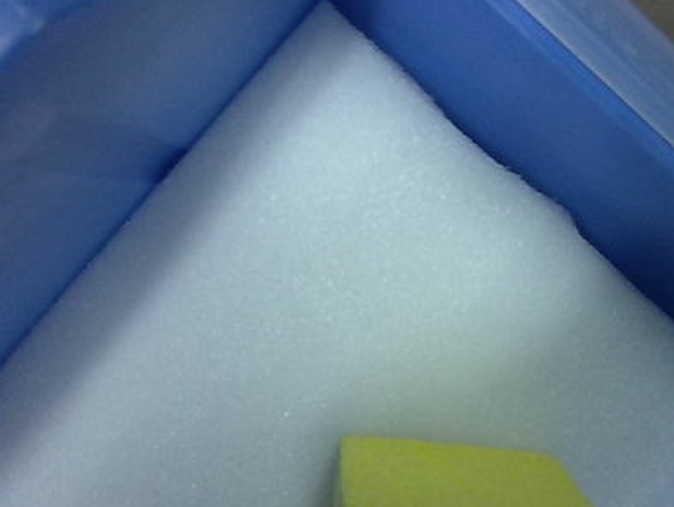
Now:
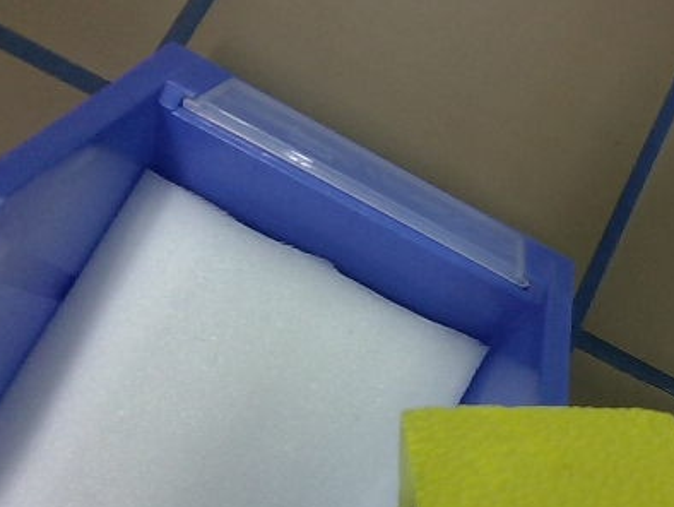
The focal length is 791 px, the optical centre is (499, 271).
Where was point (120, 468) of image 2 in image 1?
[197, 457]
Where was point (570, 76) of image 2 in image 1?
out of view
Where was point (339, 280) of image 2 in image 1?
[575, 244]
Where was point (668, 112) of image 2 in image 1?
out of view
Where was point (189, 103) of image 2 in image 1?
out of view
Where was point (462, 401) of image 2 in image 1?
out of view
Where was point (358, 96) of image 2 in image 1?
out of view
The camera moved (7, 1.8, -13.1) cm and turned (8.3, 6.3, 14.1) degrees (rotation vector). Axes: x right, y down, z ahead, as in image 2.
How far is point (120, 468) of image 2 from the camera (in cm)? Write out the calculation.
Same point in image 1: (197, 457)
Lens distortion: small
Without the rotation = (197, 457) rotated by (-8.3, -6.3, -14.1) degrees = (150, 683)
Disparity in y = 683 - 468 = 215 px
Pixels from centre = 683 - 271 = 412 px
Depth = (focal length · move down - pixels from centre · move ahead) / disparity = (791 · 1.8 - 412 · (-13.1)) / 215 = (1423.8 - (-5397.2)) / 215 = 6821 / 215 = 31.7 cm
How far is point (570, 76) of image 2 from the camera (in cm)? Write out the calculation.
Same point in image 1: out of view, so can't triangulate
Estimated depth ≈ 42.7 cm
